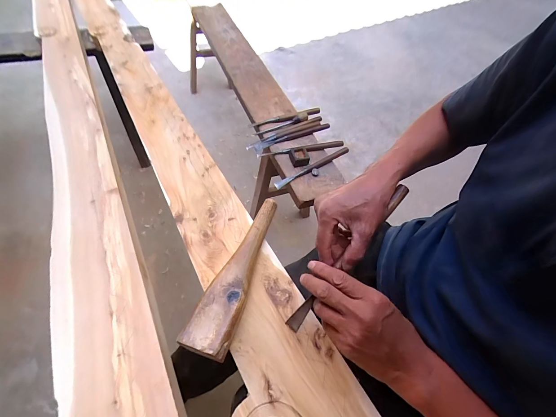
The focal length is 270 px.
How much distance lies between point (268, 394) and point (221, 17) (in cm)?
154.9

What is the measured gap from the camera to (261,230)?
1.528ft

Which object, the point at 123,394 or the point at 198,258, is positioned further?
the point at 198,258

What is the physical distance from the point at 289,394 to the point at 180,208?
353mm

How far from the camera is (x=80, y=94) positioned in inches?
27.39

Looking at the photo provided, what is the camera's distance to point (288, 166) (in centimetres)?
75.2

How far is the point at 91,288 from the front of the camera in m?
0.410

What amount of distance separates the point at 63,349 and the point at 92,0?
1.246 metres

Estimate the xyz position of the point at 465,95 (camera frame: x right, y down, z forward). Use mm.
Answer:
(256, -154, 369)

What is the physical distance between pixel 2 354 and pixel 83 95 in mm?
857

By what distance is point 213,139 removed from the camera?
56.11 inches

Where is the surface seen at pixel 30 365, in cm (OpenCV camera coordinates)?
(-77.6, 49.1, 84.8)

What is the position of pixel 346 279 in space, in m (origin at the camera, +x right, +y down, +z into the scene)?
(0.083, 0.086, 0.330)

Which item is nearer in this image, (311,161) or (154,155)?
(154,155)

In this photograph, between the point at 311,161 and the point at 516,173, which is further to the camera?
the point at 311,161

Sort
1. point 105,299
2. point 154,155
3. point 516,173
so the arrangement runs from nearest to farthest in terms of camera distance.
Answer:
point 516,173 → point 105,299 → point 154,155

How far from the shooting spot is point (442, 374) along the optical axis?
0.290m

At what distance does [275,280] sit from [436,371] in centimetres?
24.2

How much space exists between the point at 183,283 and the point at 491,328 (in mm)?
967

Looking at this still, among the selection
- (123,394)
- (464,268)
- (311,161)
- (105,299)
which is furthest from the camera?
(311,161)

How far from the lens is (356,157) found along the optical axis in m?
1.566

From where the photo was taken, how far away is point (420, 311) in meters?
0.332

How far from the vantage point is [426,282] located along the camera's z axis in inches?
13.37
